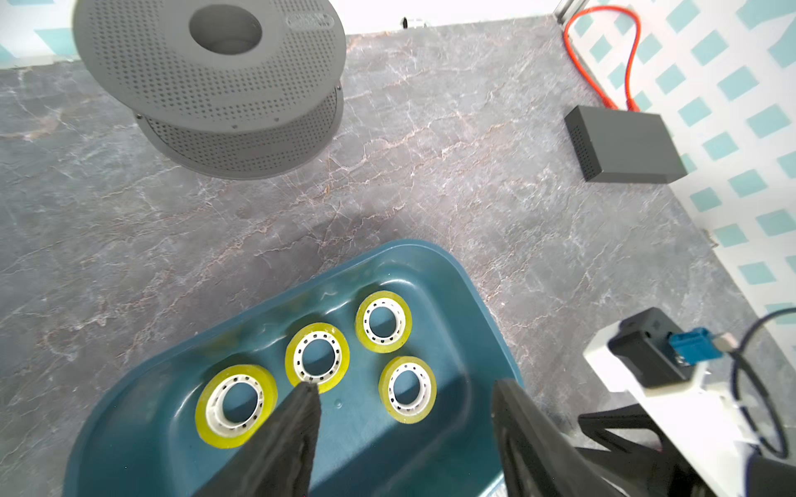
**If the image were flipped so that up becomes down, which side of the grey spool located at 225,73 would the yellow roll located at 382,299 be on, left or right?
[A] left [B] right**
B

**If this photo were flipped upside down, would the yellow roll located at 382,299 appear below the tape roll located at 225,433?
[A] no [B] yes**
B

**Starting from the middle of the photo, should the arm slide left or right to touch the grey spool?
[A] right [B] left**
B

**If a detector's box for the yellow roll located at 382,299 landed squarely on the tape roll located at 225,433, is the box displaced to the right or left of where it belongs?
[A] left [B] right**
A

